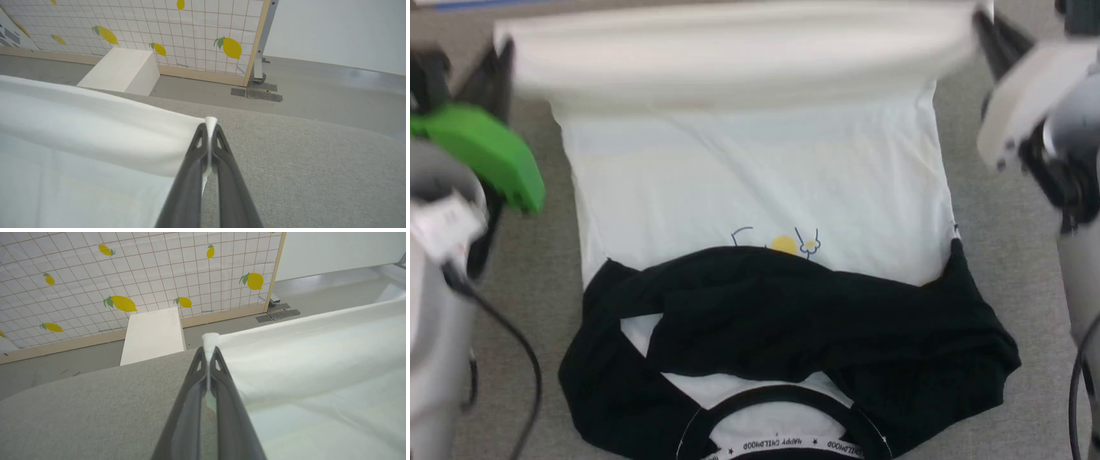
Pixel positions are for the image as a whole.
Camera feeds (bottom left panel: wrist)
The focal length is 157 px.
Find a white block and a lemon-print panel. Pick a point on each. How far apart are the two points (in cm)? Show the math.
White block: pixel (154, 336), depth: about 61.8 cm
Lemon-print panel: pixel (127, 279), depth: about 60.5 cm
Gap across the image: about 24.6 cm
Depth gap = 61.8 - 60.5 = 1.3 cm
Distance = sqrt(gap across the image^2 + depth gap^2) = sqrt(24.6^2 + 1.3^2) = 24.6 cm
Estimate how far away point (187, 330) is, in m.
0.844
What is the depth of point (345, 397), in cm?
19.1
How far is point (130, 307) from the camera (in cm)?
69.8
